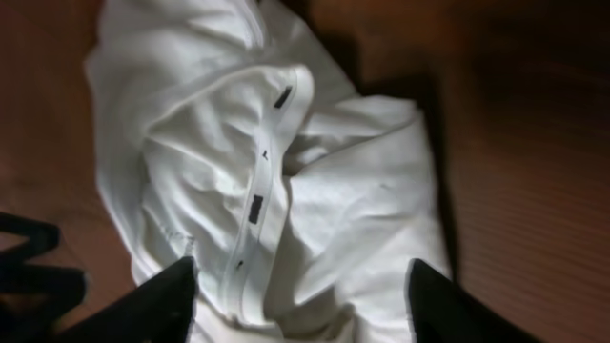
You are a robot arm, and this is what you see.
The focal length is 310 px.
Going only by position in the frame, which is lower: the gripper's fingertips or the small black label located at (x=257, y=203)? The gripper's fingertips.
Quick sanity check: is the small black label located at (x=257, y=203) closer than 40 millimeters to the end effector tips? No.
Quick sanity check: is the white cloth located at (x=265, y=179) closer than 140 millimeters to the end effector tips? Yes.
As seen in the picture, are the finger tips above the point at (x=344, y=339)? Yes.
